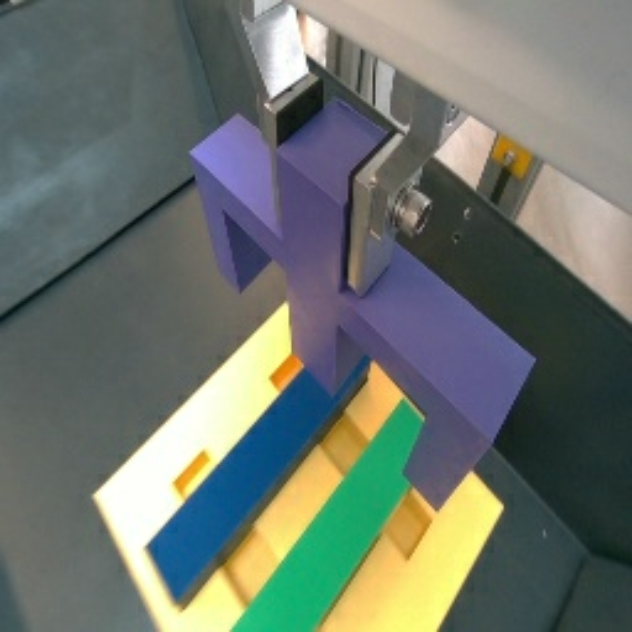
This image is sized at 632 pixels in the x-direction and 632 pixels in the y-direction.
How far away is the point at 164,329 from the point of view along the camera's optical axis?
0.424 metres

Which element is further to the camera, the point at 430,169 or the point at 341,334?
the point at 430,169

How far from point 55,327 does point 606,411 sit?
1.717 ft

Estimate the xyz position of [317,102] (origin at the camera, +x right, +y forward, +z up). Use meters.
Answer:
(0.003, 0.140, 0.058)

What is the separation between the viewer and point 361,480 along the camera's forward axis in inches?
11.15

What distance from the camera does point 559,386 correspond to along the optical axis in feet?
1.020

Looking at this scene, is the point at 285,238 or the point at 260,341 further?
the point at 260,341

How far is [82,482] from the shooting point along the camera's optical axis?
1.159 feet

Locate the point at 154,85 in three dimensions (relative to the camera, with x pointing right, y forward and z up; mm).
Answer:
(-198, 490, 222)

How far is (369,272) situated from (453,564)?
0.744 ft

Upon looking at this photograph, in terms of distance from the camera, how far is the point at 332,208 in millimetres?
127

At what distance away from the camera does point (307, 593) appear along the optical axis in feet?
0.823

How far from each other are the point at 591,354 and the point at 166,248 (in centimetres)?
43.6

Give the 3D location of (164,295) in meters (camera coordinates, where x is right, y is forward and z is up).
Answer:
(-0.167, 0.443, 0.018)

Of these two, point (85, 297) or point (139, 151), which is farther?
point (139, 151)

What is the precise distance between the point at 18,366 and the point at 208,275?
20.8 centimetres

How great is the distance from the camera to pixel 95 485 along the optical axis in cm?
35.3

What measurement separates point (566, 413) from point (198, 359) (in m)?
0.344

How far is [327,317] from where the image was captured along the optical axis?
0.541 feet

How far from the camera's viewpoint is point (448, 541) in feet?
0.958

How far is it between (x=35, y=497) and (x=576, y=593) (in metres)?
0.475

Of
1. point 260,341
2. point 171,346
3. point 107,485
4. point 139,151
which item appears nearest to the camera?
point 107,485

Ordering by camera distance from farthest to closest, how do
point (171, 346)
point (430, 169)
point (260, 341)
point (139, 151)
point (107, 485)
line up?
point (139, 151) → point (171, 346) → point (260, 341) → point (430, 169) → point (107, 485)
